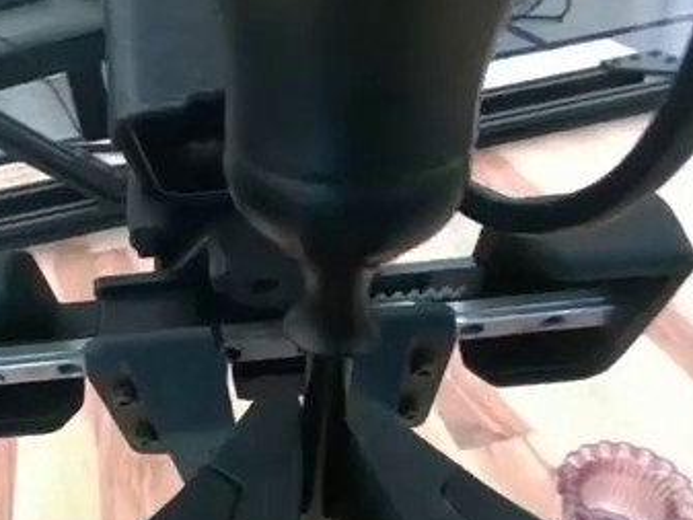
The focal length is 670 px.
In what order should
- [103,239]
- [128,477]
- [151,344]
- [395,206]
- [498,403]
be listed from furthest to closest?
[103,239]
[498,403]
[128,477]
[151,344]
[395,206]

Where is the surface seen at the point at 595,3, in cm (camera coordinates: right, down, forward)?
(122.7, -128.6, 363.9)

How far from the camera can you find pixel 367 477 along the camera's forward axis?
7.2cm

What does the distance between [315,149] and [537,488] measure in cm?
28.5

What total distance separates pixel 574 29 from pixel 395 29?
3.605 m

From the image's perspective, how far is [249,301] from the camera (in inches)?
5.35

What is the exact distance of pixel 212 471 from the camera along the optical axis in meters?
0.070

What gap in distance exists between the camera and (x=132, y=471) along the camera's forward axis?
32.6cm

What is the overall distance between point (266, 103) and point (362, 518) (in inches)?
1.84

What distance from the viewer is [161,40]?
13.4 centimetres

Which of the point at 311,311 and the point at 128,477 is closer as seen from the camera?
the point at 311,311

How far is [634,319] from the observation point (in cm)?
16.6

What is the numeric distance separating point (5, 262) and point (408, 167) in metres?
0.120

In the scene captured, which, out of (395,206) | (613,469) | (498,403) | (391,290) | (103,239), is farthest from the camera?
(103,239)

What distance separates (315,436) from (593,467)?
0.159 metres

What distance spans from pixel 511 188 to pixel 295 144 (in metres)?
0.486

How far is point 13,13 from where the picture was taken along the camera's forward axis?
870 mm

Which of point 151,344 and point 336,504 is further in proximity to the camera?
point 151,344

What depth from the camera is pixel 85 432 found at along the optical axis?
1.142 ft

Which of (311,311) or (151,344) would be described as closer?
(311,311)

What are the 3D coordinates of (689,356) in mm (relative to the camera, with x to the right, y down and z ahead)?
(183, 53, 387)

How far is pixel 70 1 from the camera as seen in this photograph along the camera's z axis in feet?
2.933

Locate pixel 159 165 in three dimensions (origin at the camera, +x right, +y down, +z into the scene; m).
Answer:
(-0.040, -0.020, 0.140)
